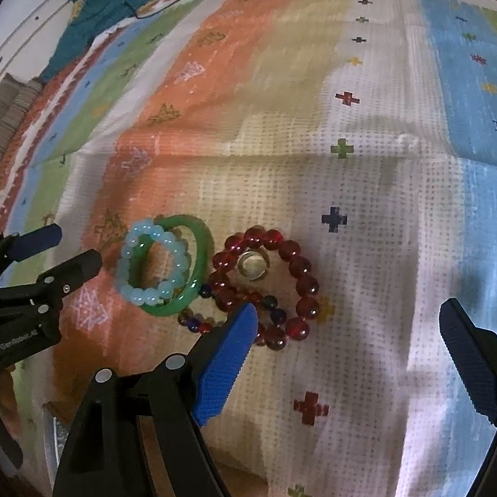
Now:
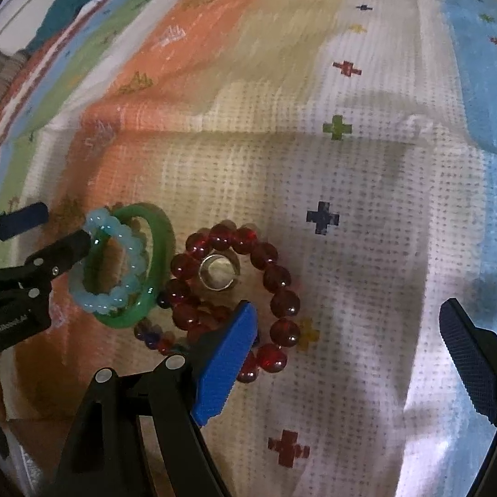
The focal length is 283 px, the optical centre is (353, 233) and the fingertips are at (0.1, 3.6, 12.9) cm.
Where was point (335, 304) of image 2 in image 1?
[346, 285]
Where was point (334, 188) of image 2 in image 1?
[342, 196]
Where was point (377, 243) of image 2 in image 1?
[378, 236]
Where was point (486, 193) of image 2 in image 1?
[464, 191]
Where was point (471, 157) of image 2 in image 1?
[450, 164]
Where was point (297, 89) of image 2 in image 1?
[308, 118]
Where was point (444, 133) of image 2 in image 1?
[427, 147]
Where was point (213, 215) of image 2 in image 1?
[245, 221]
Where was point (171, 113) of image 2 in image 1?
[202, 141]
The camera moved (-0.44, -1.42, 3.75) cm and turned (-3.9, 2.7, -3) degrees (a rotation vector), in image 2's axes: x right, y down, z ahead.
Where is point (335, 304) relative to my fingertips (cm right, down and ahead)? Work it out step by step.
Match in image 1: (346, 285)
Lens distortion: small
Without the rotation = (346, 285) rotated by (3.9, -2.7, 3) degrees = (331, 265)
Disparity in y = 265 - 304 = -39 px
Pixels from centre = 265 - 233 = 32 px
Depth = (focal length * move down - pixels from centre * move ahead) / disparity = (283 * (-1.42) - 32 * 3.75) / (-39) = (-401.86 - 120) / (-39) = -521.86 / (-39) = 13.4 cm
Right of the camera = (x - centre x) * depth / focal length = (335 - 353) * 13.4 / 283 = -0.9 cm
Down from the camera = (y - centre y) * depth / focal length = (304 - 233) * 13.4 / 283 = 3.4 cm
Offset = (right, down, depth) - fingertips = (-0.9, 3.4, 13.4) - (0.1, 3.6, 12.9) = (-1.0, -0.2, 0.5) cm
Would the fingertips close on that exact spot? maybe
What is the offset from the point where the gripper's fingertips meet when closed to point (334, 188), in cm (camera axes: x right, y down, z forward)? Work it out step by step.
Match in image 1: (342, 196)
Lens distortion: small
Without the rotation = (342, 196) rotated by (3.9, -2.7, 3) degrees = (331, 175)
Disparity in y = 175 - 188 = -13 px
Pixels from centre = 175 - 233 = -58 px
Depth = (focal length * move down - pixels from centre * move ahead) / disparity = (283 * (-1.42) - (-58) * 3.75) / (-13) = (-401.86 - (-217.5)) / (-13) = -184.36 / (-13) = 14.2 cm
Right of the camera = (x - centre x) * depth / focal length = (334 - 353) * 14.2 / 283 = -1.0 cm
Down from the camera = (y - centre y) * depth / focal length = (188 - 233) * 14.2 / 283 = -2.3 cm
Offset = (right, down, depth) - fingertips = (-1.0, -2.3, 14.2) - (0.1, 3.6, 12.9) = (-1.1, -5.9, 1.3) cm
Would the fingertips close on that exact spot? no
